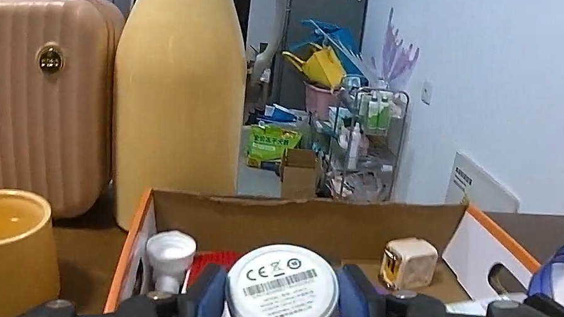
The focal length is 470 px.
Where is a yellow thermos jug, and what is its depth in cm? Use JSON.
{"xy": [180, 53], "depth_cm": 42.4}
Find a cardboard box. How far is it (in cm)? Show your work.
Position in the image: (301, 165)
Edge pixels: (280, 174), (320, 174)
Apparent size = 320 − 280 = 40 px
Actual size ≈ 18.7 cm
Depth = focal length × actual size ÷ apparent size = 470 × 18.7 ÷ 40 = 219.7 cm
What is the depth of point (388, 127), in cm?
205.7
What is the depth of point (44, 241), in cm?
32.0
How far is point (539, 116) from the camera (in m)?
1.107
